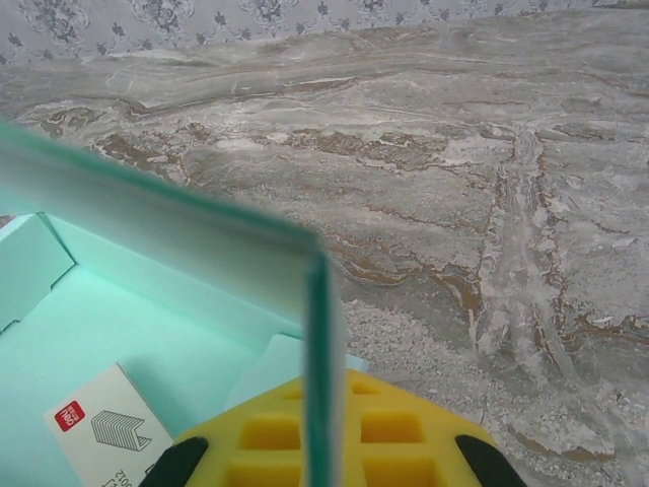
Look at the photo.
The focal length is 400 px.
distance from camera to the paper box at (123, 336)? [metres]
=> 0.187 m
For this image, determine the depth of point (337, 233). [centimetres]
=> 24.2 cm
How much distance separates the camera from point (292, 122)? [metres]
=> 0.325 m
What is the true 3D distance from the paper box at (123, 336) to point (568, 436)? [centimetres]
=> 20.1 cm
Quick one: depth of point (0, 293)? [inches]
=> 6.8 in
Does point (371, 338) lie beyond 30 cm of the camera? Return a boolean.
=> False
